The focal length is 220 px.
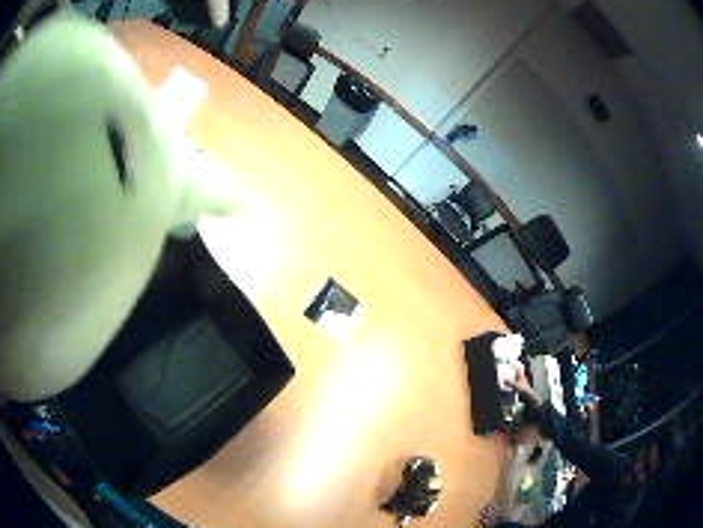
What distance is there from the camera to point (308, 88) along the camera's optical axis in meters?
2.454

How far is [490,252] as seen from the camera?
123.7cm

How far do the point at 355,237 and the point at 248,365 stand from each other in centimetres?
56.5

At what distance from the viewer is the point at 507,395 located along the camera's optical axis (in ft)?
2.565

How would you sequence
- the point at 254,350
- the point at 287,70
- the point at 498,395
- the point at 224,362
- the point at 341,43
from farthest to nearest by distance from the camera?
the point at 341,43 > the point at 287,70 > the point at 498,395 > the point at 224,362 > the point at 254,350

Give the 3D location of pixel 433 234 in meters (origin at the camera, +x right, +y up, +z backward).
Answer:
(0.968, 0.341, -2.538)

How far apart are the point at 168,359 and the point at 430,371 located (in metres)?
0.750

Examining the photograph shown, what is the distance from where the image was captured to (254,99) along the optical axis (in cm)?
93.6

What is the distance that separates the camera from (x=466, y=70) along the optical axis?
5.256 feet

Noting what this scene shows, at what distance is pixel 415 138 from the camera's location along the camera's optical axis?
230.3 cm

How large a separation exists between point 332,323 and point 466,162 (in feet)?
8.032

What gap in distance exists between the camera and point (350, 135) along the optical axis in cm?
246.0

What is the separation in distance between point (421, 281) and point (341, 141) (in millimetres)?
2210

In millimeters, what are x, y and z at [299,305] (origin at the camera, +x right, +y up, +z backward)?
(-139, -113, -593)

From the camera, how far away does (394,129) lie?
2.342m

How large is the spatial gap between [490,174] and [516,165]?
32.9 centimetres

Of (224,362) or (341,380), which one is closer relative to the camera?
(224,362)

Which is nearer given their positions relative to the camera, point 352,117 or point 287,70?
point 287,70

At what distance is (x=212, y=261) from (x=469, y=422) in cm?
95.4

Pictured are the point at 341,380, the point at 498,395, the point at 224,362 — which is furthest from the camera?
the point at 498,395

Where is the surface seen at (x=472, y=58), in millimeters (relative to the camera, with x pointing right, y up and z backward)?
(1226, 2045, -1491)

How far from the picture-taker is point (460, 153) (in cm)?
219.4

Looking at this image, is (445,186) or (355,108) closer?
(355,108)
